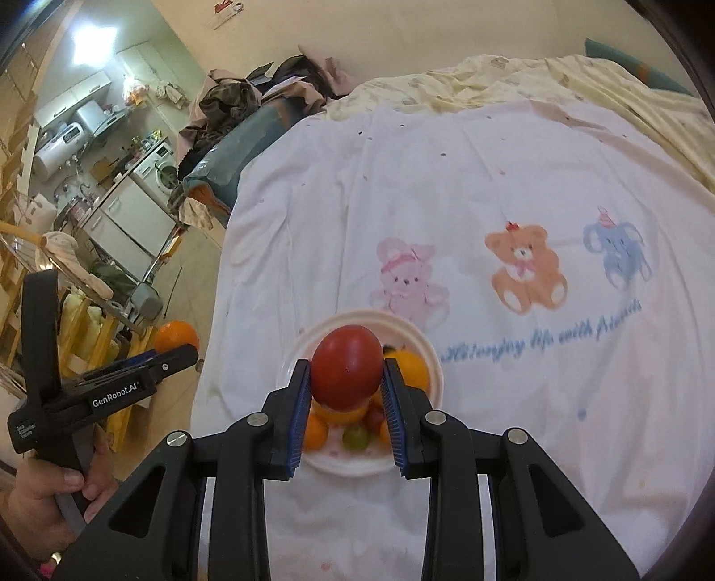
With the camera looking straight north, which compass direction, west or east, leads from the pink rabbit toward the brown bear?

east

In the camera image, which way should you not move to go from the brown bear toward the red fruit at [346, 366], left or right?

right

Assuming identical actual sizes, which would cover more pixels: the pink rabbit or the red fruit at [346, 366]?

the red fruit

